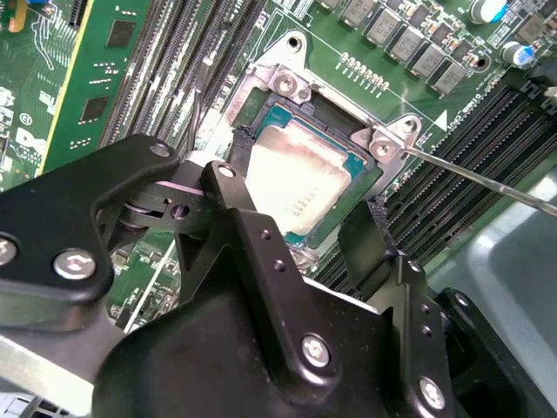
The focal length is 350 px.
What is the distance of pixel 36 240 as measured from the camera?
0.198ft

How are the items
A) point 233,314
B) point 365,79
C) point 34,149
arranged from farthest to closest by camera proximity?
point 34,149 > point 365,79 > point 233,314

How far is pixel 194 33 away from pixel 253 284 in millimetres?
99

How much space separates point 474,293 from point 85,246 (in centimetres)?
15.4

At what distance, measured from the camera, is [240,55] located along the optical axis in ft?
0.422

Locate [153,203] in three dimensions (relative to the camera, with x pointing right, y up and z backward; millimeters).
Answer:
(-36, 1, -100)

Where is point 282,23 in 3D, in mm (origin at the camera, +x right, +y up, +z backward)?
(2, 66, -123)

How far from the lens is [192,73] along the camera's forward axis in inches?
5.21

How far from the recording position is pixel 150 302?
20.3 cm

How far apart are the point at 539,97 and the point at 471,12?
0.038 meters

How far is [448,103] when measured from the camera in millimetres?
134

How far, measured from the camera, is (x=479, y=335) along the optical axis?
0.099 meters

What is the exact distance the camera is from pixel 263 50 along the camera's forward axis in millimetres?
128

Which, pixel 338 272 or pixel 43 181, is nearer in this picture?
pixel 43 181

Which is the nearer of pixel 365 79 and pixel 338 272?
pixel 365 79

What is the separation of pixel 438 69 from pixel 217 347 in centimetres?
12.0

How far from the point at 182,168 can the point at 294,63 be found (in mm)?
58

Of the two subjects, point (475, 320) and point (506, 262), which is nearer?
point (475, 320)

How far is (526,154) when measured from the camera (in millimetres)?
140

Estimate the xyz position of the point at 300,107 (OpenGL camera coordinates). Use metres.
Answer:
(0.009, 0.039, -0.137)

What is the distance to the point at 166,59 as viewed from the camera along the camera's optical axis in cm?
13.0

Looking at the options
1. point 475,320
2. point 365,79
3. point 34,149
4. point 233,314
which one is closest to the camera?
point 233,314
